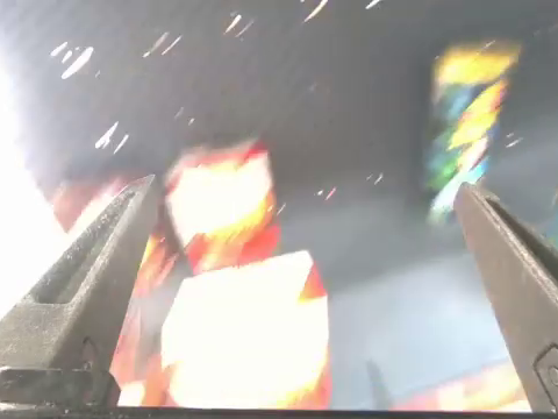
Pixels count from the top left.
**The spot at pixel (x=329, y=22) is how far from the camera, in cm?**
40.4 cm

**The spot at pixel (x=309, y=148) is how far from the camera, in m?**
0.482 m

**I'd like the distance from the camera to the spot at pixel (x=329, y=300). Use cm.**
41.6 cm

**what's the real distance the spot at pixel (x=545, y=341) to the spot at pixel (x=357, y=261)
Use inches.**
14.9 in

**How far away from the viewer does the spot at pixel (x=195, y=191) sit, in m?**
0.395 m

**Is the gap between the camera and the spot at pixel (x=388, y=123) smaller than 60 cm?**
yep

